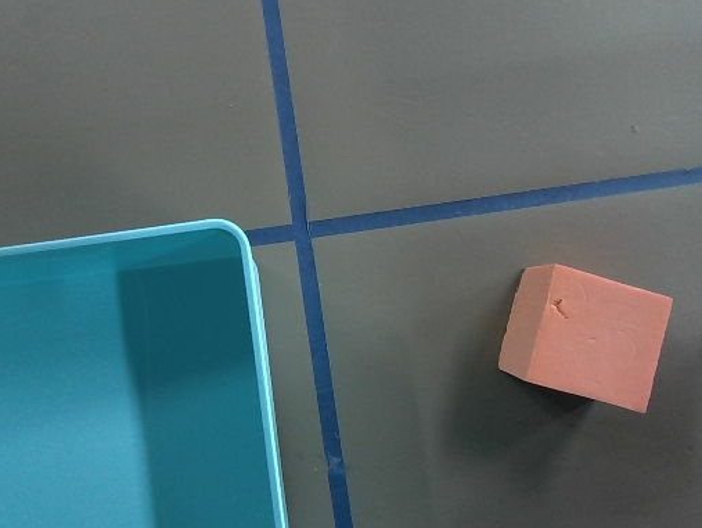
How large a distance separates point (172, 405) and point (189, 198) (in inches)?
4.68

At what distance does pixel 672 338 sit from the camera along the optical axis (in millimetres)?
384

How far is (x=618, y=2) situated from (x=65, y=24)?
0.333m

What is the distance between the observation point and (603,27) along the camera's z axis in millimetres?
388

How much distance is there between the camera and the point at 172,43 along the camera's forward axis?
1.240 feet

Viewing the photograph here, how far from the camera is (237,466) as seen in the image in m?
0.370

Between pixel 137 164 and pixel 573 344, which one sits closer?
pixel 573 344

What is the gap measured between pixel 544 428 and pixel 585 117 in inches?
7.36

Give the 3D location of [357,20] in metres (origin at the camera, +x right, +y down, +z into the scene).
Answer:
(0.004, -0.146, 0.382)

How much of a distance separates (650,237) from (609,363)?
104 mm

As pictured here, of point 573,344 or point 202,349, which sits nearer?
point 573,344

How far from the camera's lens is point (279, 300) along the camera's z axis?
37.6 centimetres

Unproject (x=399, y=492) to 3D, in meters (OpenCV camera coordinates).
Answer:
(0.028, 0.132, 0.375)

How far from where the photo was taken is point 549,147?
0.384 metres

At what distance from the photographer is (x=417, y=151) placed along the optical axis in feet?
1.251

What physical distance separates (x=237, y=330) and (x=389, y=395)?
96 mm

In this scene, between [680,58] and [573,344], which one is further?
[680,58]

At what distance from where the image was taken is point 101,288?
0.370 m

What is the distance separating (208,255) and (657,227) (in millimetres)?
264

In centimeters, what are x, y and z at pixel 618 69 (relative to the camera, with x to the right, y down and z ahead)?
(16.2, -11.8, 38.7)

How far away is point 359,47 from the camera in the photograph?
382mm
